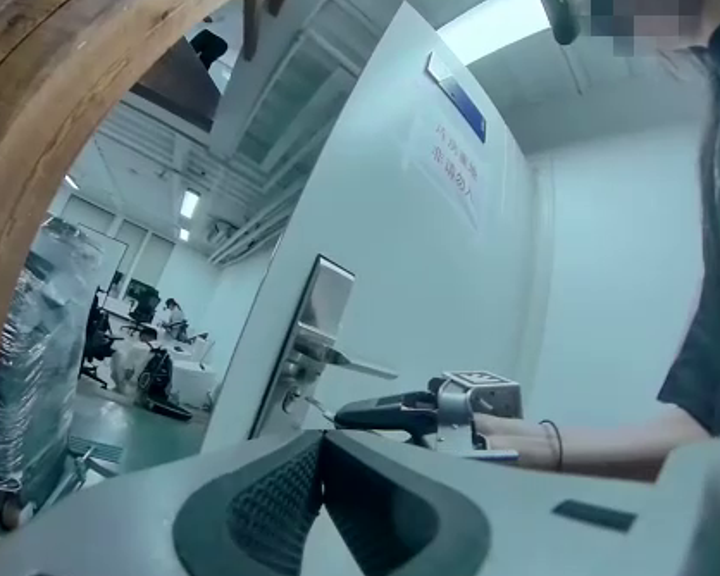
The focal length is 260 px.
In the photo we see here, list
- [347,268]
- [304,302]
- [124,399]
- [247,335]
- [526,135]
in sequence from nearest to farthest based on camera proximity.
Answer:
[247,335] → [304,302] → [347,268] → [526,135] → [124,399]

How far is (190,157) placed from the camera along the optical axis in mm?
2505

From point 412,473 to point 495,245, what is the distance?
2.657 ft

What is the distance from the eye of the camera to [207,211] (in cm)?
347.1

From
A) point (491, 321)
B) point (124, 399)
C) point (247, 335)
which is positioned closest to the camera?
point (247, 335)

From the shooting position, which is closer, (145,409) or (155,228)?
(145,409)

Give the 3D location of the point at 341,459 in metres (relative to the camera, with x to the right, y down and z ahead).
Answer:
(-0.005, 0.064, 0.086)

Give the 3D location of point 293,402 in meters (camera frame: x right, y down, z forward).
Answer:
(-0.094, 0.169, 0.352)

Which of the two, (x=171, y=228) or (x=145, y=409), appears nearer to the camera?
(x=145, y=409)

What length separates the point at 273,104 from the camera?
5.883 ft

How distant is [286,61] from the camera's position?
1202mm

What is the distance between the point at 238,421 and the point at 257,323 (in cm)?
14.1

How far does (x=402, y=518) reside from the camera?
6.1 centimetres

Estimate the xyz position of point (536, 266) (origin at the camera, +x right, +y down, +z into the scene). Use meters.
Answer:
(0.702, -0.089, 0.961)

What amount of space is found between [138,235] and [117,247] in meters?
0.406

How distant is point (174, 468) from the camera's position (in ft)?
0.180

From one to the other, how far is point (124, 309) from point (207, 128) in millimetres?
3286

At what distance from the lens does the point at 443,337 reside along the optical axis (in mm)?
579

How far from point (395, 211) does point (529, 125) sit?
1.373m

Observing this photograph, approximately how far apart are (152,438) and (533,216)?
2.684 meters

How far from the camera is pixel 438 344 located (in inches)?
22.33

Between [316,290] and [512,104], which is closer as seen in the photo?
[316,290]

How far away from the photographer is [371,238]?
0.448 meters
